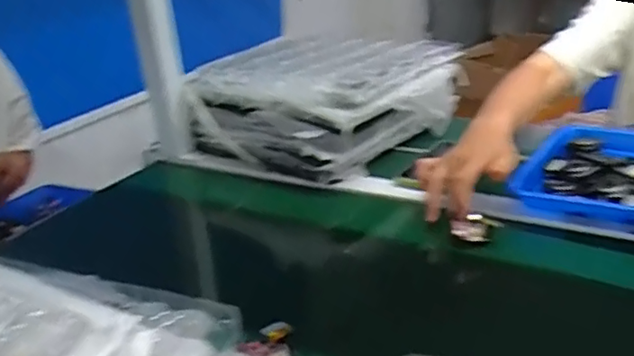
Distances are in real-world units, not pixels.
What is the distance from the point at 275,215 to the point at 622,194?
0.438m

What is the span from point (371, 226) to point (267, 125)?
21.7 centimetres

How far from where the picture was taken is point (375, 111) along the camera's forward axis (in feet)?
2.648

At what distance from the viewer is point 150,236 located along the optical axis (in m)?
0.933

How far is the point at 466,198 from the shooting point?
655mm

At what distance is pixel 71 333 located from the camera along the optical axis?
33.6 centimetres

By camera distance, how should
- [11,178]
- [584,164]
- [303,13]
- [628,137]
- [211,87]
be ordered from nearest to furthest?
[584,164] < [628,137] < [211,87] < [11,178] < [303,13]

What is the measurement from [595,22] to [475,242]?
0.449 metres

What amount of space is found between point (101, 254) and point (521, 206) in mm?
595

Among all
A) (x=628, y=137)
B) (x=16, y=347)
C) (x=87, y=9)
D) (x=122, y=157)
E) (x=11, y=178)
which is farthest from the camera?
(x=122, y=157)

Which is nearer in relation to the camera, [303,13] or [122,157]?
[122,157]

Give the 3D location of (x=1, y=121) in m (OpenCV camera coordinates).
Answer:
(-0.636, -0.113, 1.204)

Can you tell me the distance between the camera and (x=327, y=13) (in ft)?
7.822

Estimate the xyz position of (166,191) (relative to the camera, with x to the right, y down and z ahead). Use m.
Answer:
(-0.236, 0.020, 0.936)

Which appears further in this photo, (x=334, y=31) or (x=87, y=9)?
(x=334, y=31)

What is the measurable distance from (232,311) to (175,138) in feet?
1.857

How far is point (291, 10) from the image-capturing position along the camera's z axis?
2249 mm

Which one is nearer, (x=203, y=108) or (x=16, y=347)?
(x=16, y=347)

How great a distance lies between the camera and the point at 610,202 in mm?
642

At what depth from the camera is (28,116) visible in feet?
4.109

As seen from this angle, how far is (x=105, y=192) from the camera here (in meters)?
0.879

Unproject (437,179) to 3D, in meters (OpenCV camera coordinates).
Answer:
(0.136, 0.002, 0.678)

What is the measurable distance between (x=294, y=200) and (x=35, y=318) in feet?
1.689
